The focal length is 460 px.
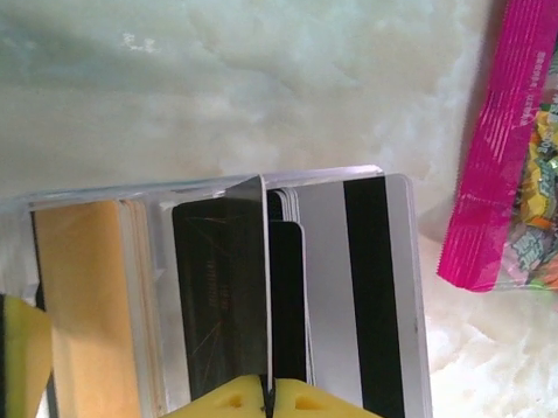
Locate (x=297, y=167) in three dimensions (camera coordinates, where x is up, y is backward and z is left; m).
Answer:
(0.018, -0.199, -0.008)

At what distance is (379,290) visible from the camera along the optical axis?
0.133m

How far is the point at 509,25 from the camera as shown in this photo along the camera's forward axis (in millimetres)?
235

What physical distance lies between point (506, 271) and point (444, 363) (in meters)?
0.056

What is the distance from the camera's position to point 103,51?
0.556 ft

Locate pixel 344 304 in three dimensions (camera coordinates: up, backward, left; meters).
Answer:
(-0.027, -0.131, -0.019)

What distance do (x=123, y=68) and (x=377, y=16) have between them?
0.396 feet

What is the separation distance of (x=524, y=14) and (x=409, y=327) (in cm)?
18.6

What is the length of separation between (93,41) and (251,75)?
6.2cm

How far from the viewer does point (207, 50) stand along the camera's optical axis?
186 mm

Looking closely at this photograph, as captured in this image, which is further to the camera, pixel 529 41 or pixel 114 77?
pixel 529 41

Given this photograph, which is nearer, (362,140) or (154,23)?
(154,23)

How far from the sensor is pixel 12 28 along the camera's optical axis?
15.8 cm

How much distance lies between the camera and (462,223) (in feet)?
0.718

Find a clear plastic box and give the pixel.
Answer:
[409,295]

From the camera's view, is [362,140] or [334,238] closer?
[334,238]

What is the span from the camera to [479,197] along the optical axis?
8.89 inches

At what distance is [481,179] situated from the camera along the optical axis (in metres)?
0.227
